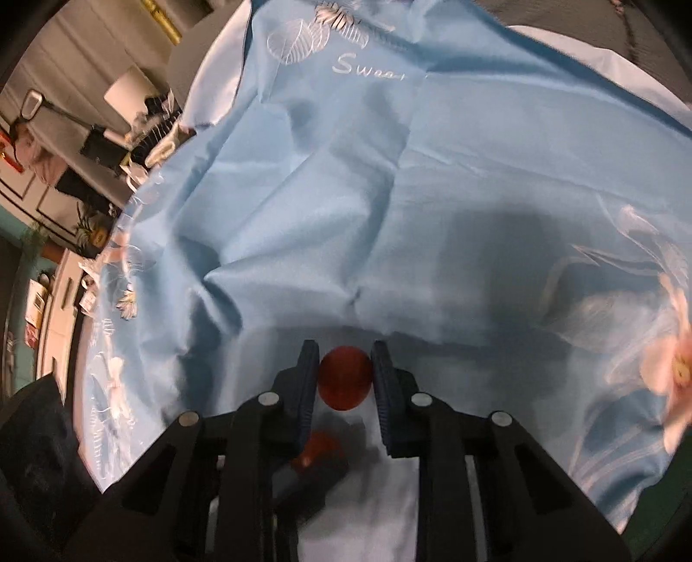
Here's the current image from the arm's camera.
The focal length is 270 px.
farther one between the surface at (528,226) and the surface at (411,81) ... the surface at (411,81)
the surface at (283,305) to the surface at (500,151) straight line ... 18.4 cm
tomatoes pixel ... (345,379)
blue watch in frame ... no
